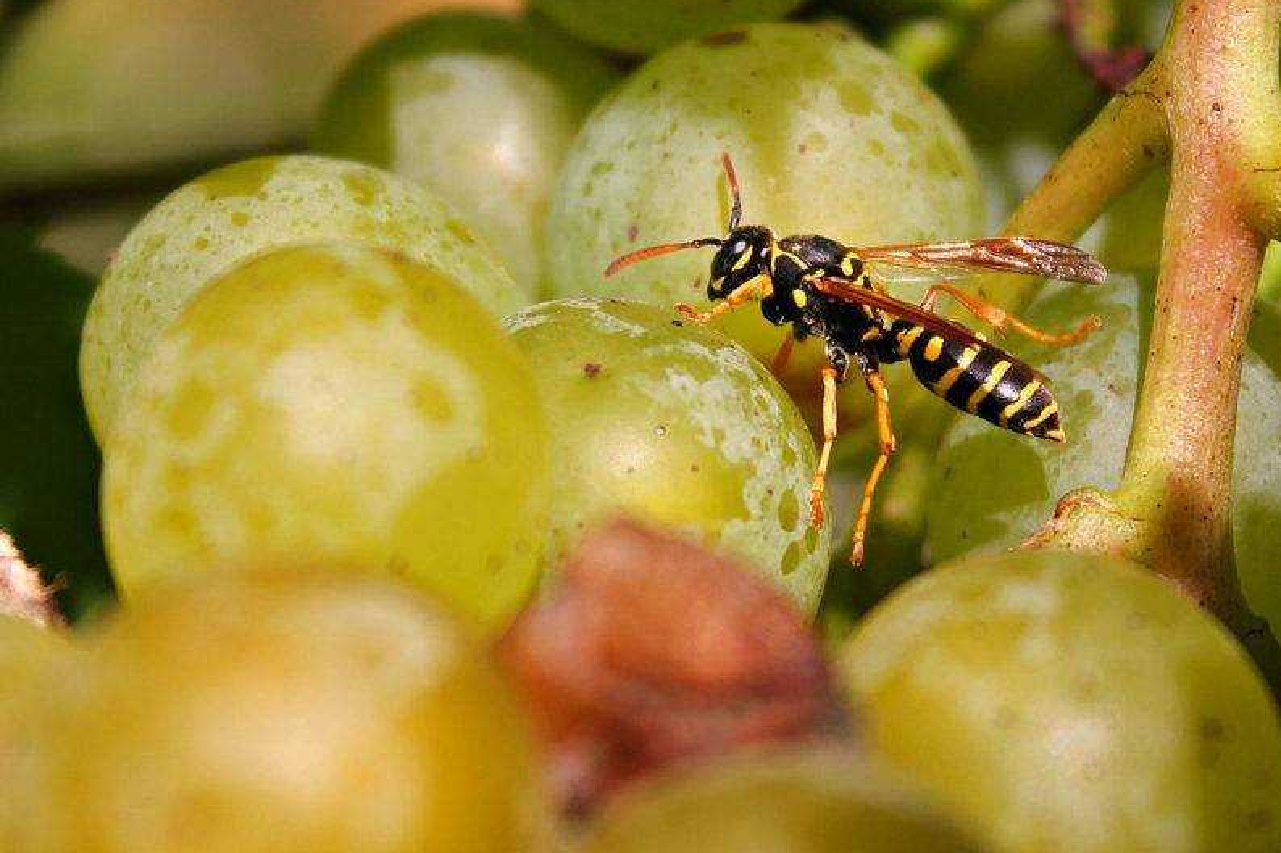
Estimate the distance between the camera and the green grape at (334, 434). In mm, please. 81
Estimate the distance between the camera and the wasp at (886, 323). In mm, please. 110
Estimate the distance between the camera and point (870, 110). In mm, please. 108
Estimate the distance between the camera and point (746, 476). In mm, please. 94
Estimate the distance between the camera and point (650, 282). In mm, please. 108
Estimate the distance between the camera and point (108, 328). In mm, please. 100
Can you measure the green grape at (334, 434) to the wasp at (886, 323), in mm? 35
